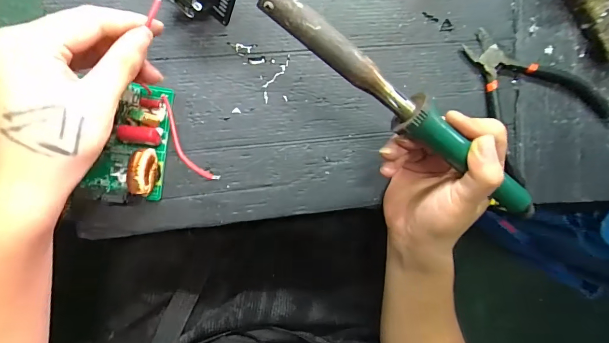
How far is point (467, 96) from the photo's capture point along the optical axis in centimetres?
34.0

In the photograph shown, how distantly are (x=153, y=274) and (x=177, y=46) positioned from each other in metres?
0.23

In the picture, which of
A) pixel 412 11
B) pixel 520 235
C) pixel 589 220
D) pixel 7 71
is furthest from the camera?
pixel 520 235

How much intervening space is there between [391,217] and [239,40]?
206 millimetres

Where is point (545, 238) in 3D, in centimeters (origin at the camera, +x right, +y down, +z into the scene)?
(47.9, 13.4, 69.2)

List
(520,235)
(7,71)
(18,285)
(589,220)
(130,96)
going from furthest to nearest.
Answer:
(520,235) > (589,220) > (130,96) > (18,285) > (7,71)

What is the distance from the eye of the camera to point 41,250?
234 millimetres

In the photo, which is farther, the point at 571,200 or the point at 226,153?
the point at 571,200

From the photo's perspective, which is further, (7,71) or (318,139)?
(318,139)

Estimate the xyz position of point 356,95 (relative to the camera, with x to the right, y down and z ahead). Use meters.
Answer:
(0.048, -0.070, 0.328)

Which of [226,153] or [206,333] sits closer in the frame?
[226,153]

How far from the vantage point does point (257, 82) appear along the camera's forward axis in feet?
1.05

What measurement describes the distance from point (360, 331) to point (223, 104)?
0.29 m

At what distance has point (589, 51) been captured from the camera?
1.158ft

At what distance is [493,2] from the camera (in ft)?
1.13

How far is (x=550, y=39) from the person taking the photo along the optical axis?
35.2 centimetres

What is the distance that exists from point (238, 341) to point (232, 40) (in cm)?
30.4

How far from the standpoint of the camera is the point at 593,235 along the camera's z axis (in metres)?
0.53

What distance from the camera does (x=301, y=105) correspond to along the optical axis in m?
0.32

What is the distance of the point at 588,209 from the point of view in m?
0.57

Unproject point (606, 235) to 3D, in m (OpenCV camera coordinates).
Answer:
(0.439, 0.094, 0.502)

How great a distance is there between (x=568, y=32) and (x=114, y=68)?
0.41 metres

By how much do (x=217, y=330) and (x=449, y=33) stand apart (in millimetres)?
380
